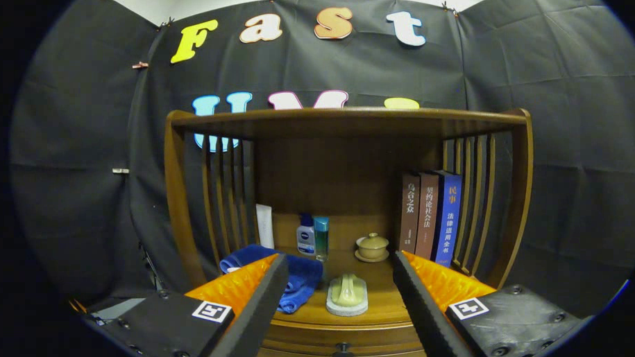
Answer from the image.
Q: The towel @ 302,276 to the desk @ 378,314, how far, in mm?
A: About 168mm.
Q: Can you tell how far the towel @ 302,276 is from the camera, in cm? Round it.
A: About 41cm.
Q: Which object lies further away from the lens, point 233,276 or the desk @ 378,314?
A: The desk @ 378,314.
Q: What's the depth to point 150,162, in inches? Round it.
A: About 39in.
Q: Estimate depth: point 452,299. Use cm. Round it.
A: About 7cm.
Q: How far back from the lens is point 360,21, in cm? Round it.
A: About 90cm.
